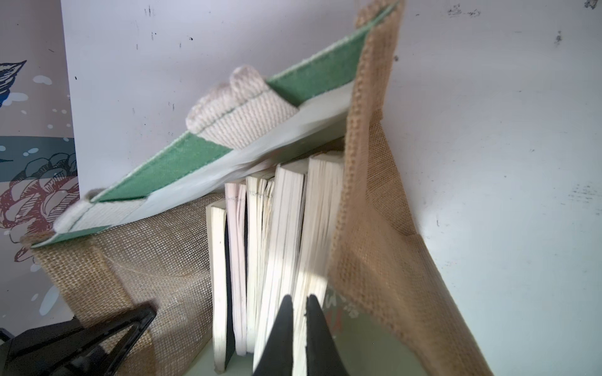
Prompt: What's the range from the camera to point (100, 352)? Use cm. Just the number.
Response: 15.8

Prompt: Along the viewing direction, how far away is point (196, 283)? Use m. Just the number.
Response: 0.212

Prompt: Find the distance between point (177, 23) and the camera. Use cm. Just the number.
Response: 35.1

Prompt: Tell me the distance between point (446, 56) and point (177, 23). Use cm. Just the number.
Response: 40.7

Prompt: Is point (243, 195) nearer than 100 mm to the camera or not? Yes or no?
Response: No.

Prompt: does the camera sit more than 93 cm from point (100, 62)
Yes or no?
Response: No.

